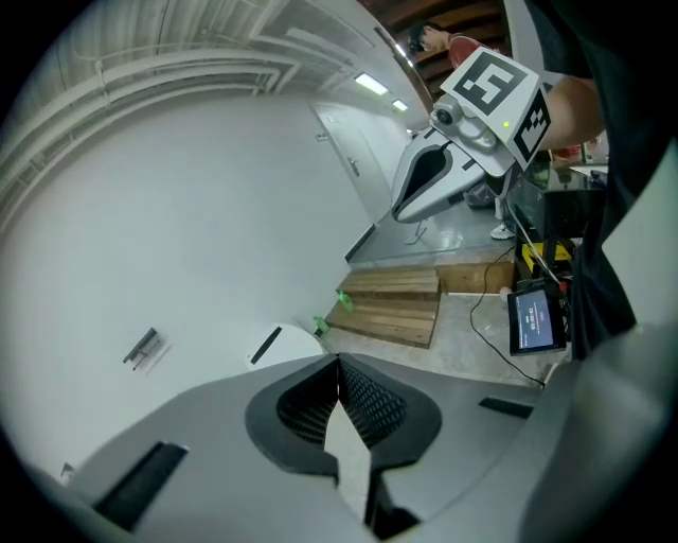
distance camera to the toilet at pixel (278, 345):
97 cm.
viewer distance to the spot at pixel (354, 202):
216 cm.
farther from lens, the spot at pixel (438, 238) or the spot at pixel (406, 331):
The spot at pixel (438, 238).
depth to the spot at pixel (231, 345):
101 cm.
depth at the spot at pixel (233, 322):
104 cm.
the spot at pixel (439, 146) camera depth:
13 cm.
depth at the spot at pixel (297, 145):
151 cm.
